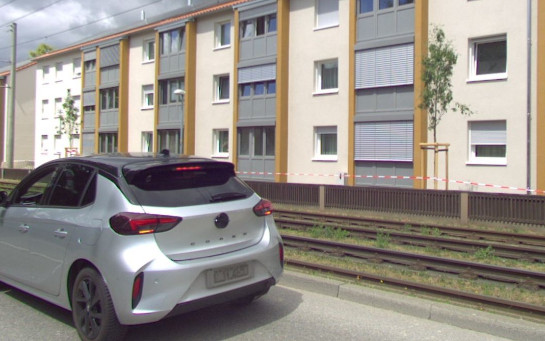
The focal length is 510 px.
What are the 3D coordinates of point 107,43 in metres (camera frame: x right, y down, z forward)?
(-10.40, -7.83, 32.54)

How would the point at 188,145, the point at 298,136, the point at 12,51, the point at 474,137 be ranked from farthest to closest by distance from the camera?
the point at 12,51
the point at 188,145
the point at 298,136
the point at 474,137

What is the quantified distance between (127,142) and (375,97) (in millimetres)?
18196

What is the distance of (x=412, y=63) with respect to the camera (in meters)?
17.1

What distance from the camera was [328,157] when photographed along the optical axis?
2101 cm

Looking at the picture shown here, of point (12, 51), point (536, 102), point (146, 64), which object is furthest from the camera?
point (12, 51)

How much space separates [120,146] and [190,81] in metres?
7.50

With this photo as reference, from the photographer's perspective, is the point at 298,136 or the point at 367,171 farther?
the point at 298,136

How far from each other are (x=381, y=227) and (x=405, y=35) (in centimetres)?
873

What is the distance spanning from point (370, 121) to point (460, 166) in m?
3.60

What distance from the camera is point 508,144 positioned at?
605 inches

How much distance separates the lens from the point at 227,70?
24.8 meters

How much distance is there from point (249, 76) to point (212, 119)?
3.67 meters

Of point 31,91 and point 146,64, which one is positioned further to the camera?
point 31,91

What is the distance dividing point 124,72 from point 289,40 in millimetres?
13501

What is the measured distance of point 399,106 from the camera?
693 inches

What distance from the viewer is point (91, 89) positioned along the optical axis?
34.0 m

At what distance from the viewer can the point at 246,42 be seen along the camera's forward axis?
76.1 feet

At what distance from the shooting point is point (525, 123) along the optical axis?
15.0 metres

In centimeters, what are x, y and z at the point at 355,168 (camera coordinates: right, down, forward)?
(314, -9, 1900)

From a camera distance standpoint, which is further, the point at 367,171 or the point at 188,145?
the point at 188,145

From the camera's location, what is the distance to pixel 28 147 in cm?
4746

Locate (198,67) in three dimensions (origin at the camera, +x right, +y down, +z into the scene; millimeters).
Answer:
(-3835, -5199, 26439)
